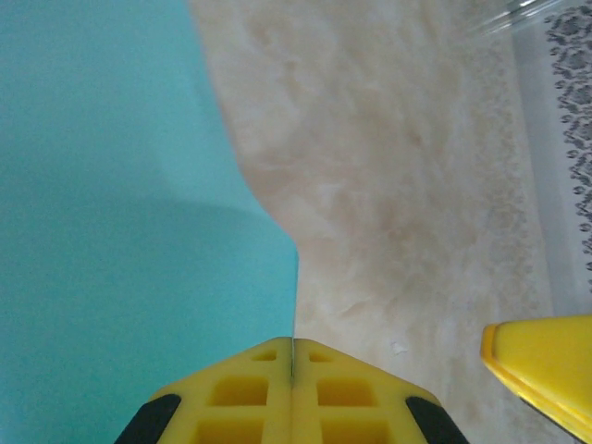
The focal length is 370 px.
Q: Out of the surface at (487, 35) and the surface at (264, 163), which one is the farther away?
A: surface at (487, 35)
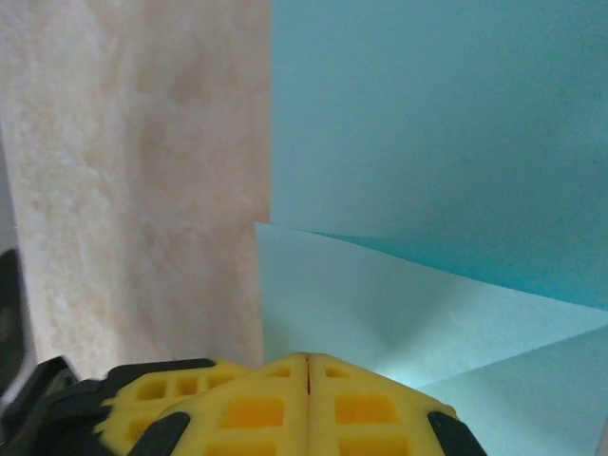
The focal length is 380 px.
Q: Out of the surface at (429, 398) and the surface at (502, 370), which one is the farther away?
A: surface at (502, 370)
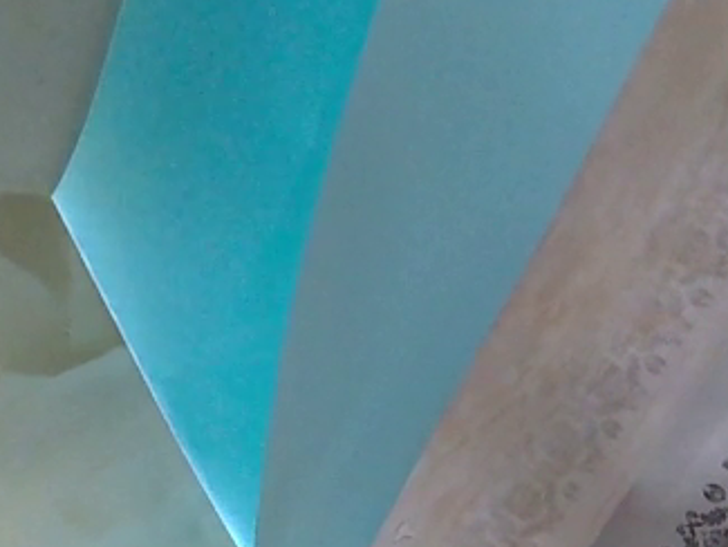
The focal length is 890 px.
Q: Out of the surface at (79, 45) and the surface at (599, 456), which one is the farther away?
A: surface at (599, 456)
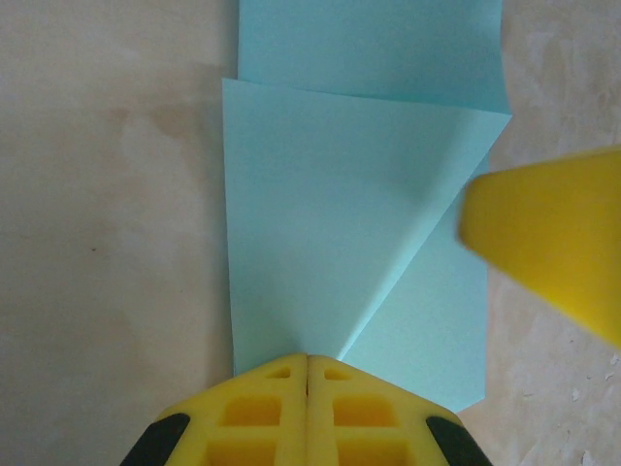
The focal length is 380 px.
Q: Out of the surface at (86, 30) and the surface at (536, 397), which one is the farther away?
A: surface at (536, 397)
